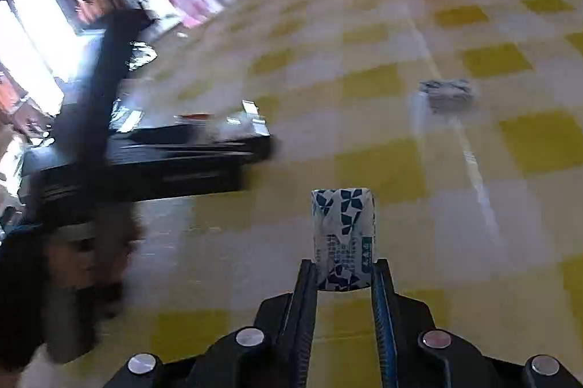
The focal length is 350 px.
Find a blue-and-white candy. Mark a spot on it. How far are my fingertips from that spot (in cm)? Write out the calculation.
Where the fingertips would meet: at (347, 281), depth ~ 12.9 cm
Blue-and-white candy: at (344, 239), depth ~ 12.7 cm
Forward = object depth - fingertip depth = 12.7 - 12.9 = -0.2 cm
Right of the fingertips ~ -0.1 cm
Down from the fingertips ~ -1.7 cm
Straight-line distance = sqrt(forward**2 + right**2 + down**2) = sqrt((-0.2)**2 + (-0.1)**2 + (-1.7)**2) = 1.7 cm
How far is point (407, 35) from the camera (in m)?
0.35
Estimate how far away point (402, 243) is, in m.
0.18
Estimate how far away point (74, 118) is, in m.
0.13
